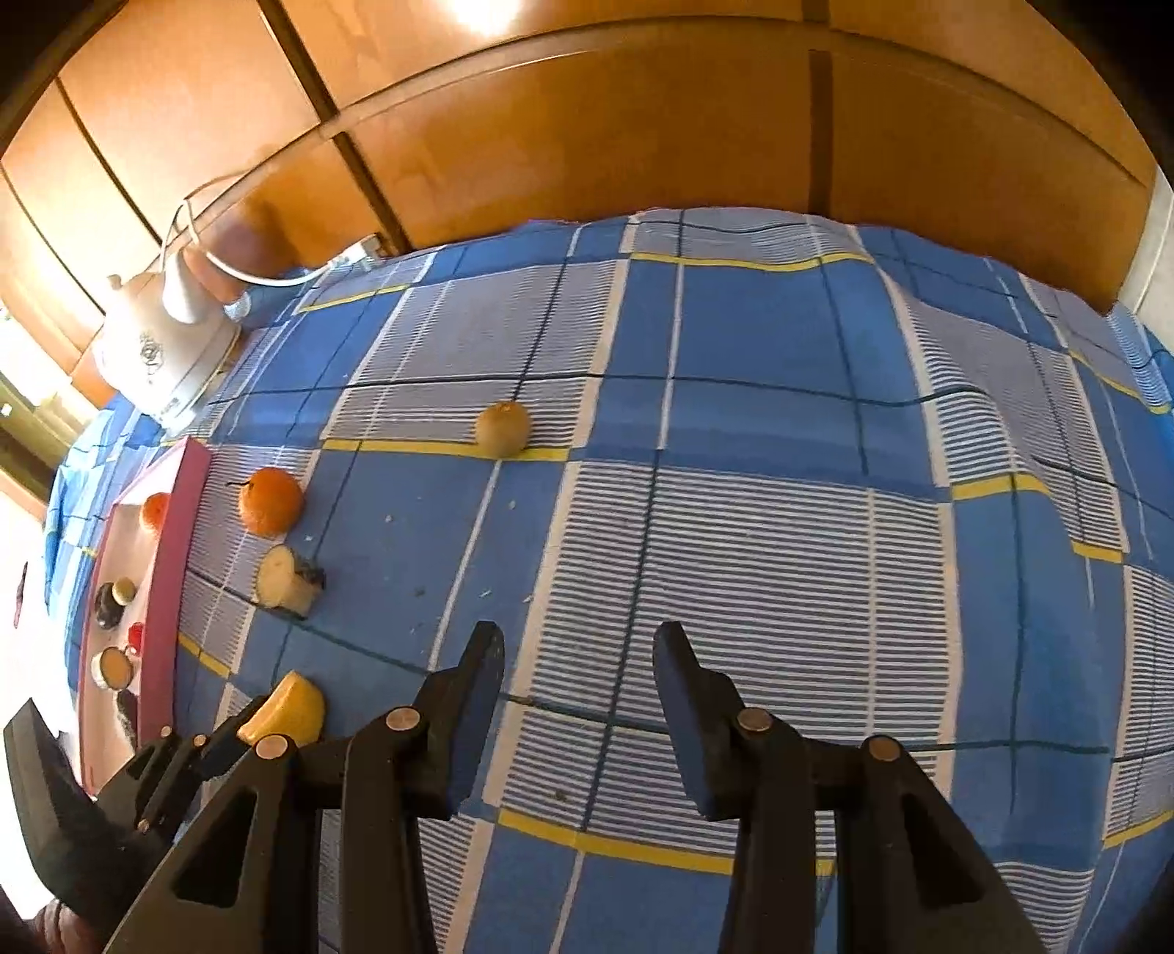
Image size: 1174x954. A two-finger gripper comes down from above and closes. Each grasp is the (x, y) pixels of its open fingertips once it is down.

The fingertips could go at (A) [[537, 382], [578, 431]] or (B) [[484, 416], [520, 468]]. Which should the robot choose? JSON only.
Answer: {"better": "B", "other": "misses"}

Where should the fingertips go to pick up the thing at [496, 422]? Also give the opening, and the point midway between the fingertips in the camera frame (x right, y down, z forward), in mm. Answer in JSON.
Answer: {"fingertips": [[470, 471], [546, 401]], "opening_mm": 50, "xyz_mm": [-33, -37, 213]}

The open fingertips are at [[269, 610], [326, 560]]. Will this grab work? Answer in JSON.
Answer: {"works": true}

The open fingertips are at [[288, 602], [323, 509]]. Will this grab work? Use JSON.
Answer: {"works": false, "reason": "finger_hits_object"}

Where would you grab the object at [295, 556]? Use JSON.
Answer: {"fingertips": [[279, 633], [315, 539]]}

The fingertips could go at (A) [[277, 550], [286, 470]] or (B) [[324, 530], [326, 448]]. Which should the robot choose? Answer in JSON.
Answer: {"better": "A", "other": "misses"}

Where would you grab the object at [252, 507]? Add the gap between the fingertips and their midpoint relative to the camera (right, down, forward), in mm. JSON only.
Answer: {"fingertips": [[238, 551], [327, 469]], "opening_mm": 84, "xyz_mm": [-178, -1, 227]}

